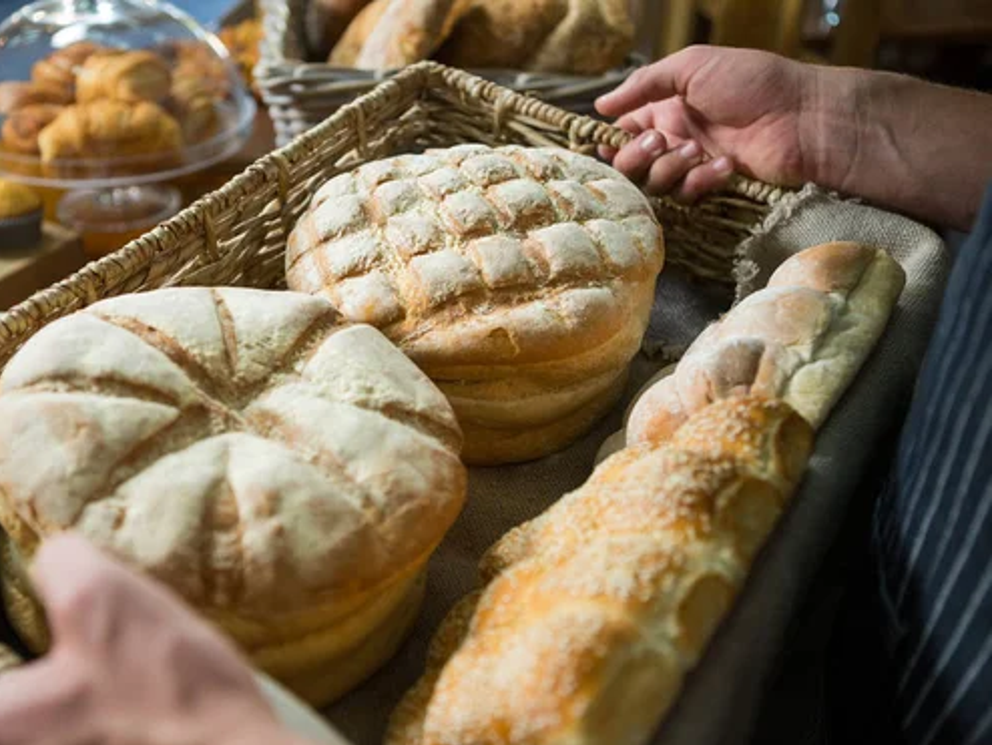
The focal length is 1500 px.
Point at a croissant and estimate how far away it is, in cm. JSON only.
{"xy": [111, 137], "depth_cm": 121.1}
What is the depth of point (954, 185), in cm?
90.2
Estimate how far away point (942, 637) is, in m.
0.69
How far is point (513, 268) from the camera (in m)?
0.82
